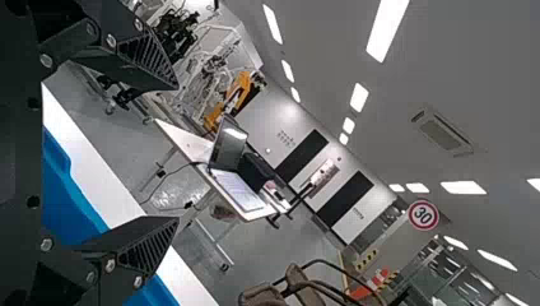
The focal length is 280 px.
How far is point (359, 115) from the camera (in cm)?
578.4
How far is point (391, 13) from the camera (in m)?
2.659
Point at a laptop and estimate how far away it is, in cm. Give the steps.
Position in the image: (231, 138)
Endpoints: (220, 124), (243, 211)
Apparent span = √((243 - 220)² + (211 - 124)²) = 90 px
Physical span ≈ 37.4 cm
Depth = focal length × physical span / apparent span = 280 × 37.4 / 90 = 116.4 cm
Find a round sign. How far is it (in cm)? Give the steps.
Position in the image: (422, 209)
Endpoints: (412, 204), (434, 226)
Apparent span = √((434 - 412)² + (226 - 204)²) = 31 px
Physical span ≈ 49.6 cm
Depth = focal length × physical span / apparent span = 280 × 49.6 / 31 = 448.0 cm
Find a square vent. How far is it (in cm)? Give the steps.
Position in the image: (440, 130)
Endpoints: (417, 113), (469, 155)
Apparent span = √((469 - 417)² + (155 - 113)²) = 67 px
Physical span ≈ 85.8 cm
Depth = focal length × physical span / apparent span = 280 × 85.8 / 67 = 358.6 cm
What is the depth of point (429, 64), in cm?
295.8
